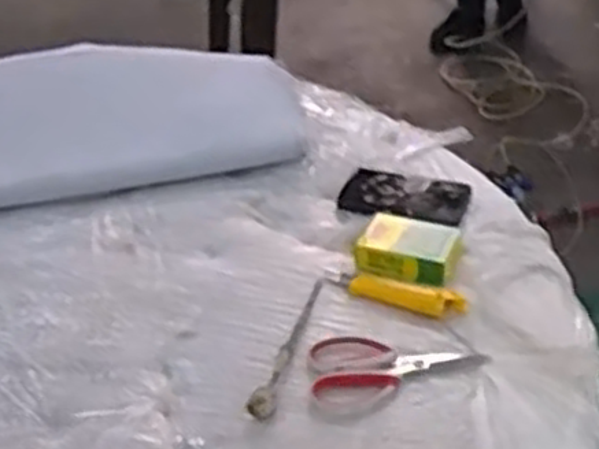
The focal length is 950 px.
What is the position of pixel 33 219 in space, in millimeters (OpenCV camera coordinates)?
(-331, -3, 1250)

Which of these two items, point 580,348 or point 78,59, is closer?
point 580,348

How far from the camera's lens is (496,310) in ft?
3.452

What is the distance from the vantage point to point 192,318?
1095 mm

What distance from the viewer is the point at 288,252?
117.5 cm

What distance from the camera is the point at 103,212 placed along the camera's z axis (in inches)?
49.55

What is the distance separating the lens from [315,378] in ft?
3.273

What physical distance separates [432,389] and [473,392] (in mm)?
43

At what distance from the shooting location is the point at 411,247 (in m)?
1.119

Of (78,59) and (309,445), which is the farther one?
(78,59)

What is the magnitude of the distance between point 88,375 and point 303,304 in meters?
0.246

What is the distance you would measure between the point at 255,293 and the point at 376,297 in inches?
5.53

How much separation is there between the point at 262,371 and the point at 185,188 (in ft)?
1.157

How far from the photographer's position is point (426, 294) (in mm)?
1069

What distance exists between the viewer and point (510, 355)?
100.0 centimetres

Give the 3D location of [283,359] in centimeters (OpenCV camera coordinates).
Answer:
(-1.6, 14.6, 102.5)

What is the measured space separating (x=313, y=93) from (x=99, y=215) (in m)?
0.382

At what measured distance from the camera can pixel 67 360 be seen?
1053mm

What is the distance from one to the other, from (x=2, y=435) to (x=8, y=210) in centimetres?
37.4

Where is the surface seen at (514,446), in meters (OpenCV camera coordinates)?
(0.210, 0.217, 0.900)
